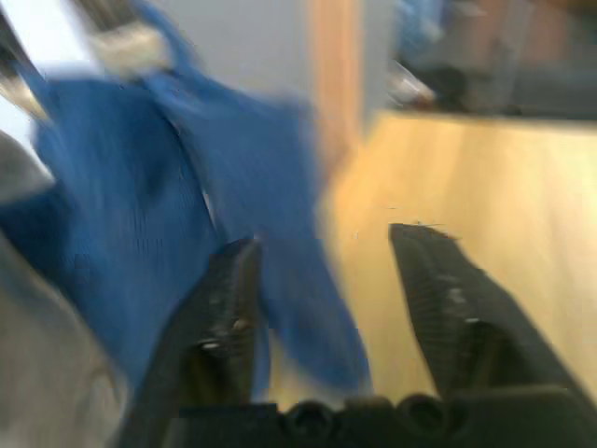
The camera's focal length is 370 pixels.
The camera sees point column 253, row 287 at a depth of 8.4 centimetres.
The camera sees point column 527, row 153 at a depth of 36.7 centimetres.
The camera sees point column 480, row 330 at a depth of 6.6 centimetres.
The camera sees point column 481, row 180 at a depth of 34.2 centimetres.
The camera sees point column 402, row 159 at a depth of 38.3 centimetres.
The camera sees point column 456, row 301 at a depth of 7.0 centimetres.
